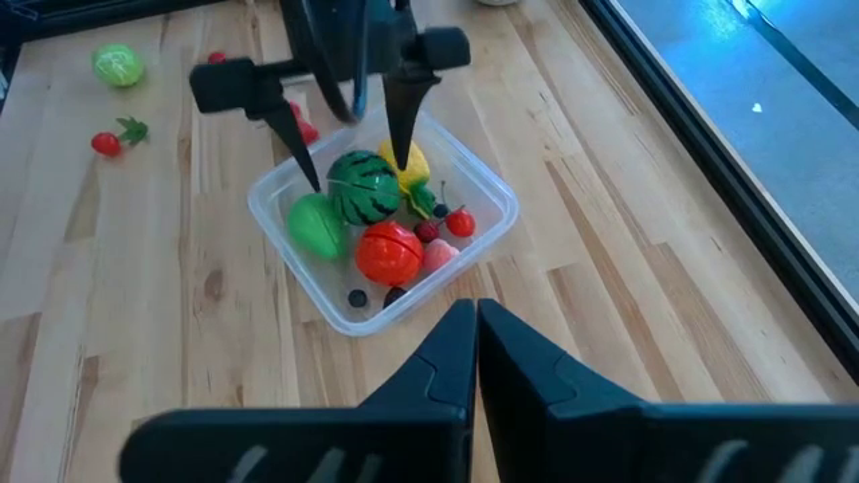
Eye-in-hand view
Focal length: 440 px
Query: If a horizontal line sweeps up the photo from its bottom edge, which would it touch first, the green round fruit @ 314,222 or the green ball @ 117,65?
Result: the green round fruit
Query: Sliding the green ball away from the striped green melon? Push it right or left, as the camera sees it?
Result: left
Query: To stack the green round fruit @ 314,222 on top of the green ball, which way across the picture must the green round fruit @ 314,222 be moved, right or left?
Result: left
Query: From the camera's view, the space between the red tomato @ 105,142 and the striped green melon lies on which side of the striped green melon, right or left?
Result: left
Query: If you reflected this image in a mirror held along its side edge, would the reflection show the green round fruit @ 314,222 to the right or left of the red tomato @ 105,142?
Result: left
